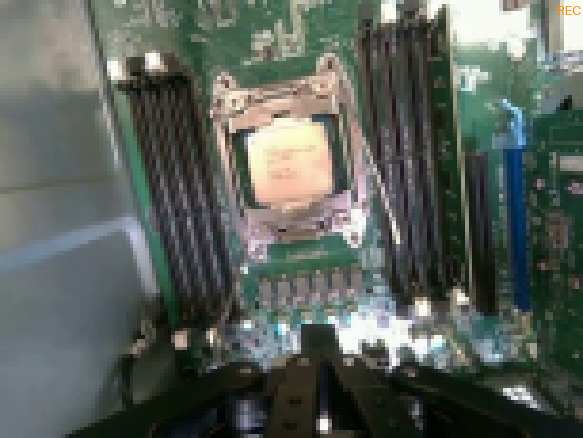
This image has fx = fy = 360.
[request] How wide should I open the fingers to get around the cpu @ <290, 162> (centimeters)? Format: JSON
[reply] {"result_cm": 4.4}
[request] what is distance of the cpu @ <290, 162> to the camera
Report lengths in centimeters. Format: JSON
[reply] {"result_cm": 19.1}
